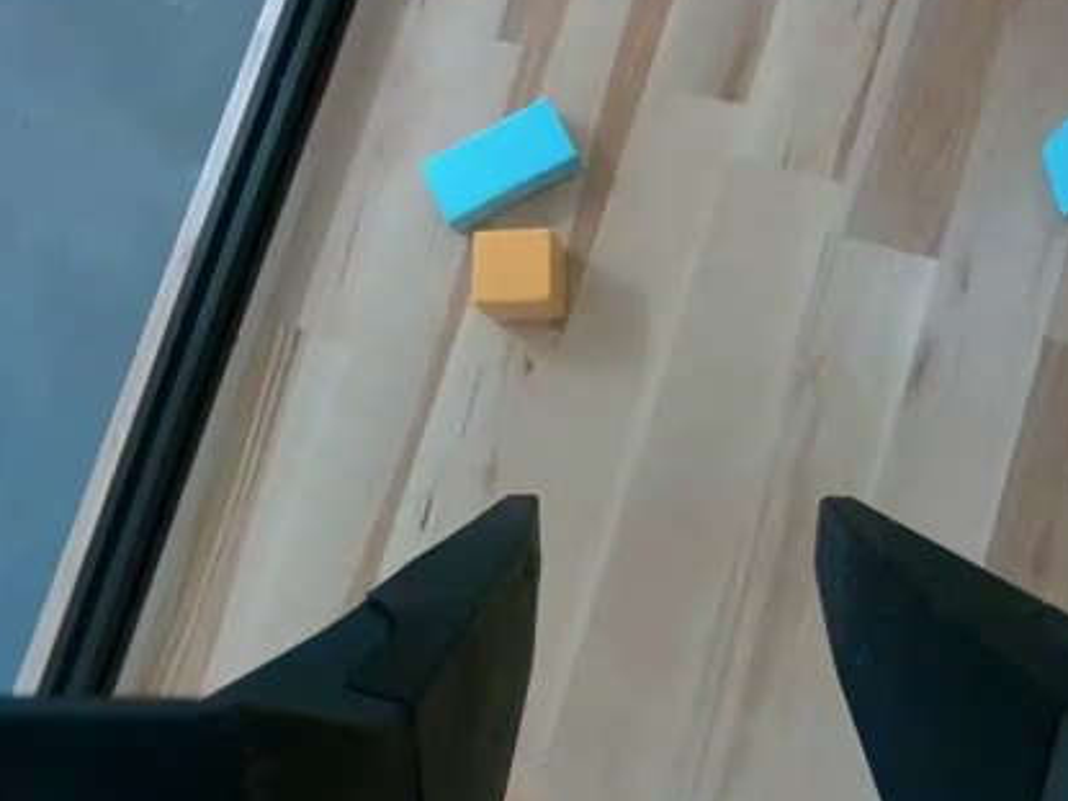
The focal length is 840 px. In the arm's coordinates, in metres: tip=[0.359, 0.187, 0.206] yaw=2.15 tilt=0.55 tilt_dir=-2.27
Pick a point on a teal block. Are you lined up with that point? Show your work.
Teal block: at (500, 166)
Where the gripper would land: (741, 541)
Offset right in the picture ≈ -0.094 m
Offset up in the picture ≈ 0.151 m
Picture right, in the arm's axes = (cos(yaw), sin(yaw)) = (cos(2.15), sin(2.15)) = (-0.547, 0.837)
Picture up, in the arm's axes = (-sin(yaw), cos(yaw)) = (-0.837, -0.547)
Move = offset right × picture right + offset up × picture up = -0.094 × (-0.547, 0.837) + 0.151 × (-0.837, -0.547) = (-0.075, -0.161) m
New position = tip + move = (0.359, 0.187) + (-0.075, -0.161) = (0.284, 0.026) m
Distance to move = √((-0.075)² + (-0.161)²) = 0.178 m
Lined up (within 0.02 m)? 0.178 ≥ 0.02, so no
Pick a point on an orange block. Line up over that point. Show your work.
Orange block: at (518, 271)
Where the gripper would land: (741, 541)
Offset right in the picture ≈ -0.081 m
Offset up in the picture ≈ 0.101 m
Picture right, in the arm's axes = (cos(yaw), sin(yaw)) = (cos(2.15), sin(2.15)) = (-0.547, 0.837)
Picture up, in the arm's axes = (-sin(yaw), cos(yaw)) = (-0.837, -0.547)
Move = offset right × picture right + offset up × picture up = -0.081 × (-0.547, 0.837) + 0.101 × (-0.837, -0.547) = (-0.040, -0.123) m
New position = tip + move = (0.359, 0.187) + (-0.040, -0.123) = (0.319, 0.064) m
Distance to move = √((-0.040)² + (-0.123)²) = 0.129 m
Lined up to begin with (within 0.02 m)? 0.129 ≥ 0.02, so no
